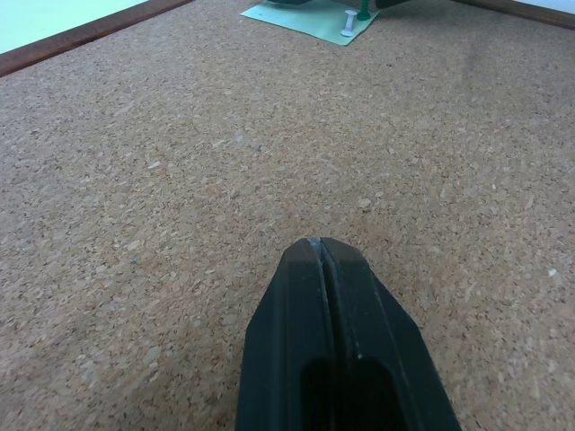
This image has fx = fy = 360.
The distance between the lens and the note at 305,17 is 21 cm.
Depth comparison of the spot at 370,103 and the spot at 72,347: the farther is the spot at 370,103.
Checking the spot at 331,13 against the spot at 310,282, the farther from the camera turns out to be the spot at 331,13.
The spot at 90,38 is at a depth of 20 cm.
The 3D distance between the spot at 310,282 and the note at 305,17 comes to 19 cm.
